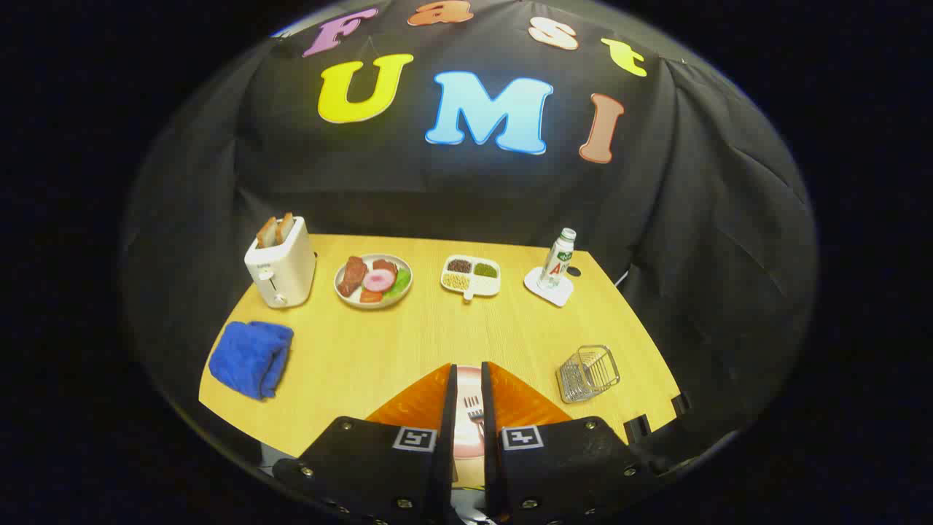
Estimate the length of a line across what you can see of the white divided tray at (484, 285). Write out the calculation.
Physical span: about 16.5 cm
Opposite edges: (441, 273), (500, 284)
Span in pixels = sqrt((500 - 441)^2 + (284 - 273)^2) = 60 px
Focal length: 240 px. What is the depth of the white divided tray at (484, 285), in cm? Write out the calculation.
Distance = focal length * physical span / span in pixels = 240 * 16.5 / 60 = 66.0 cm
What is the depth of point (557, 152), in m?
0.63
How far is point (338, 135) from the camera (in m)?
0.51
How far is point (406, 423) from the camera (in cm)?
7.5
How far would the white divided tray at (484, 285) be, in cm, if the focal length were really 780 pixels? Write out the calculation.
Distance = focal length * physical span / span in pixels = 780 * 16.5 / 60 = 214.5 cm
